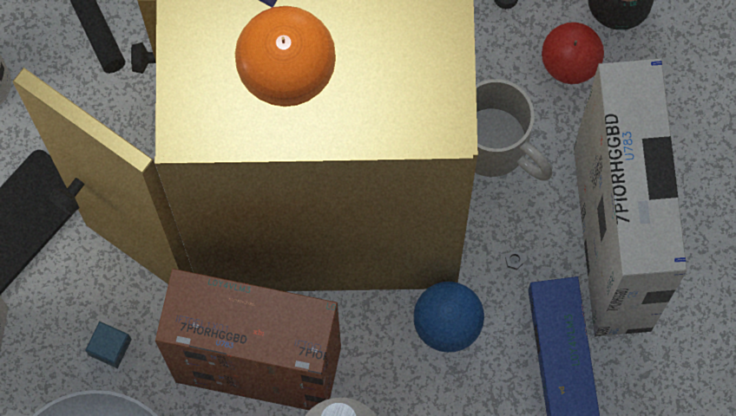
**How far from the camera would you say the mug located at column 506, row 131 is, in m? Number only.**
2.34

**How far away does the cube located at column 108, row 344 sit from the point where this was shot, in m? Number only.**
2.27

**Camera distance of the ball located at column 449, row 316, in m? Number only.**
2.24

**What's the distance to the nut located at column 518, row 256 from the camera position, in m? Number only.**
2.31

